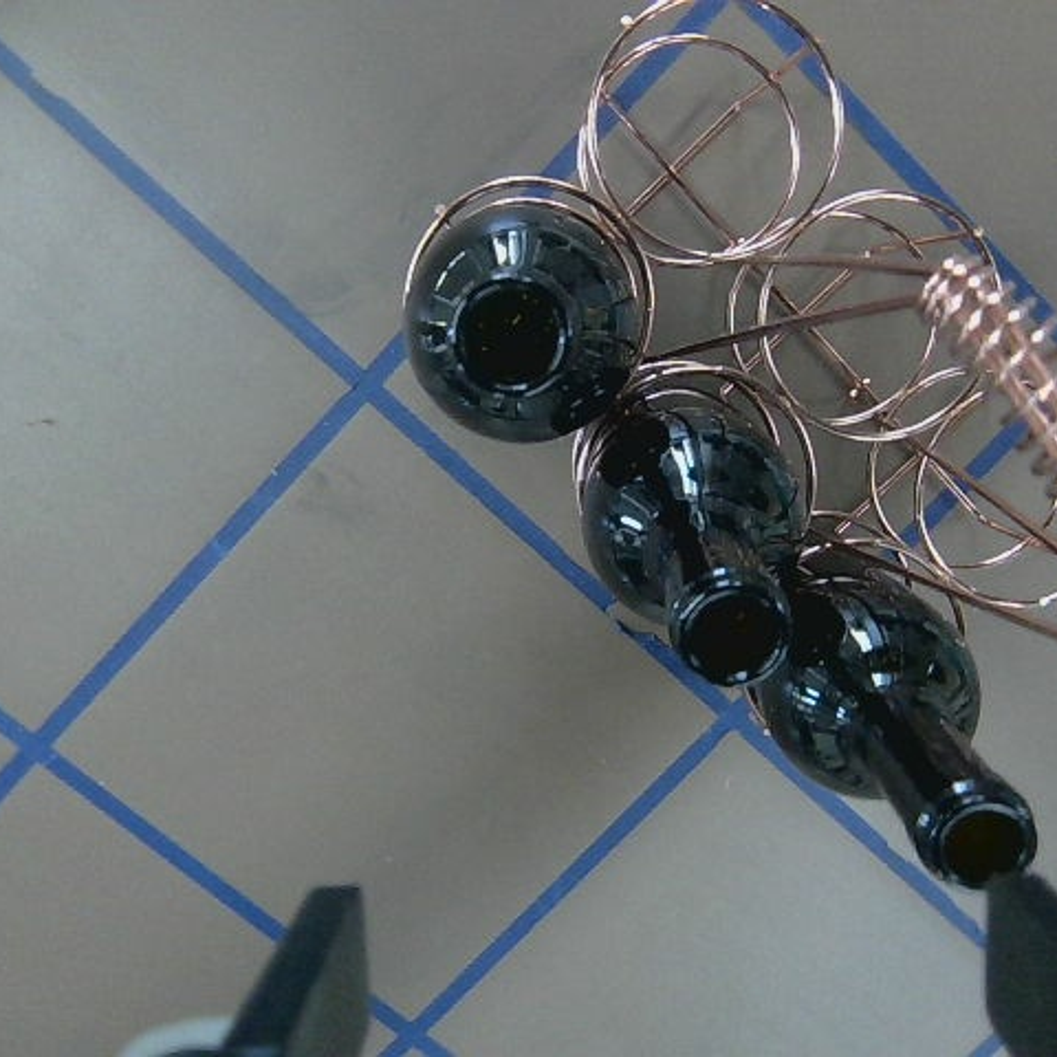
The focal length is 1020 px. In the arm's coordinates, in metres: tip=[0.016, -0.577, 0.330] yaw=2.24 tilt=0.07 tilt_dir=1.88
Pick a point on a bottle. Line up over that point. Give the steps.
Bottle: at (868, 705)
Going straight down, the gripper lands at: (571, 556)
Offset right in the picture ≈ 0.081 m
Offset up in the picture ≈ -0.018 m
Picture right, in the arm's axes = (cos(yaw), sin(yaw)) = (cos(2.24), sin(2.24)) = (-0.620, 0.784)
Picture up, in the arm's axes = (-sin(yaw), cos(yaw)) = (-0.784, -0.620)
Move = offset right × picture right + offset up × picture up = 0.081 × (-0.620, 0.784) + (-0.018) × (-0.784, -0.620) = (-0.036, 0.075) m
Target = tip + move = (0.016, -0.577) + (-0.036, 0.075) = (-0.020, -0.502) m
Distance to move = √((-0.036)² + 0.075²) = 0.083 m
Lined up before moving (within 0.02 m)? 0.083 ≥ 0.02, so no
